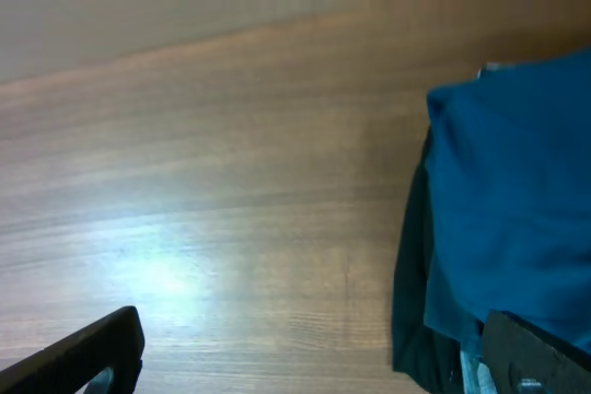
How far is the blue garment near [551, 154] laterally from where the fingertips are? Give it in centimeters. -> 14.5 cm to the right to line up with the blue garment near [551, 154].
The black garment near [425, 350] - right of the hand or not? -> Yes
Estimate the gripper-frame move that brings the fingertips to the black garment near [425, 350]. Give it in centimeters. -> The hand-frame displacement from the fingertips to the black garment near [425, 350] is 9.0 cm to the right, 17.7 cm down and 15.1 cm forward.
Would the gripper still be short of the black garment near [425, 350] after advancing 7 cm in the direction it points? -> Yes
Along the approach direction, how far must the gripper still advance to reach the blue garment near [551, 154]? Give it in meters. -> Still 0.143 m.
